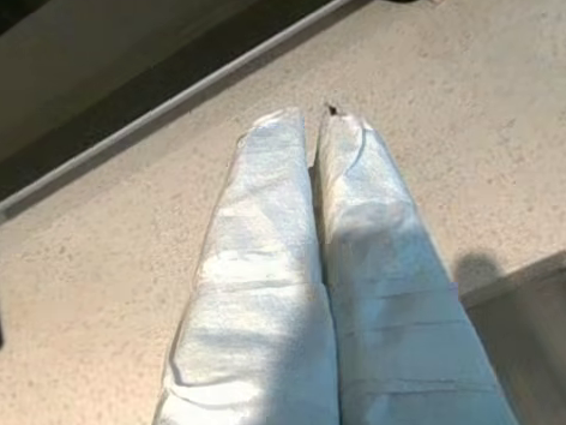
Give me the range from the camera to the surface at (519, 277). It's roughly 49 centimeters from the lens.
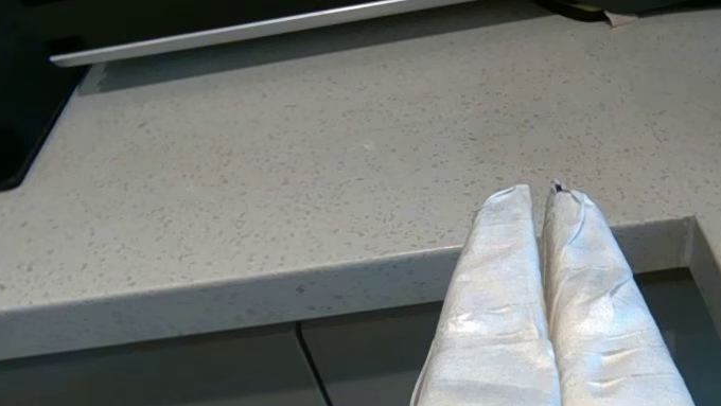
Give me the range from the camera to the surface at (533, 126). It's roughly 41 centimeters from the lens.
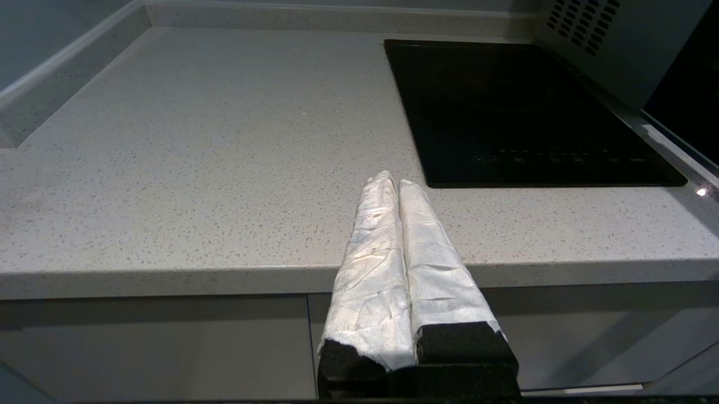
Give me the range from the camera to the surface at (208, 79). It's roughly 57 centimeters from the lens.
